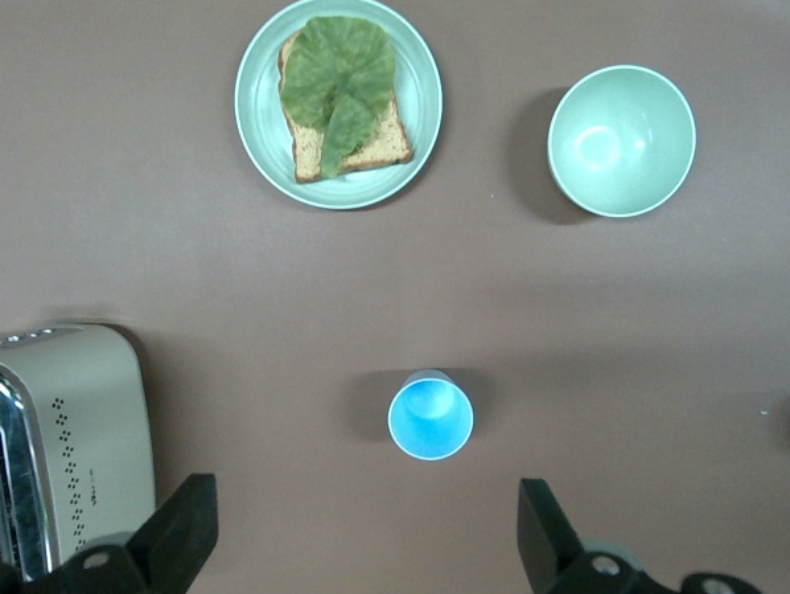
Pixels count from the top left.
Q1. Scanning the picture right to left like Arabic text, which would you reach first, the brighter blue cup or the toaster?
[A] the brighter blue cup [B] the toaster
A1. [A] the brighter blue cup

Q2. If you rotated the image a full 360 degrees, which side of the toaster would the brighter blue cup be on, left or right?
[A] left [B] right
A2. [B] right

